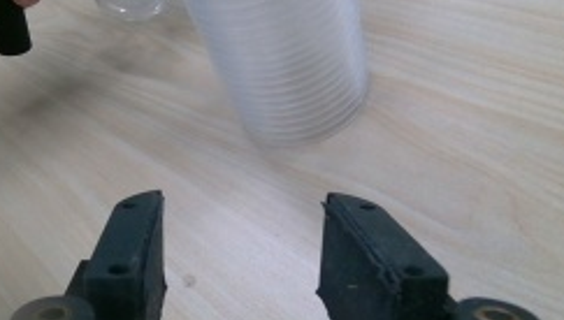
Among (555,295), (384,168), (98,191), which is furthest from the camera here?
(98,191)

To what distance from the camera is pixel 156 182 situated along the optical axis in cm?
26.0

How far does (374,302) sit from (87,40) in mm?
355

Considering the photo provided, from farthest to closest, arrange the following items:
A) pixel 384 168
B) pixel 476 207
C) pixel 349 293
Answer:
1. pixel 384 168
2. pixel 476 207
3. pixel 349 293

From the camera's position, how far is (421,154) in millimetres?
231

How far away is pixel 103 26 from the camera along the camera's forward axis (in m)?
0.381

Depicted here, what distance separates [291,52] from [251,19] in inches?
0.88

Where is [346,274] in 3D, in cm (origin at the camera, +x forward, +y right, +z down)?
(9.5, 1.2, 2.1)

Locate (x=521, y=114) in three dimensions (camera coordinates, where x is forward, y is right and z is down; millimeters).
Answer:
(232, 98, -18)

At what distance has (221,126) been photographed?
0.275m

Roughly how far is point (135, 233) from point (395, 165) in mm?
163

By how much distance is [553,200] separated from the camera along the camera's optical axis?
0.203m

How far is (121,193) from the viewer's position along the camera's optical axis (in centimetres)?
26.2

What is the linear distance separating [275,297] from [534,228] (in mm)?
98

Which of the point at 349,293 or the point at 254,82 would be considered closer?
the point at 349,293

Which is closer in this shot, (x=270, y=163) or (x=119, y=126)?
(x=270, y=163)

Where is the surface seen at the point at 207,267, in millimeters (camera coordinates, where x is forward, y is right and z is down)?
(219, -33, 48)

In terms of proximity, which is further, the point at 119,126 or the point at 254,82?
the point at 119,126

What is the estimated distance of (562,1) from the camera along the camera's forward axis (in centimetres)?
26.9

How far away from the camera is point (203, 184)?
25.1 cm

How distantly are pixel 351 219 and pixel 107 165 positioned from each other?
215 millimetres

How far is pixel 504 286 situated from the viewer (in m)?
0.186
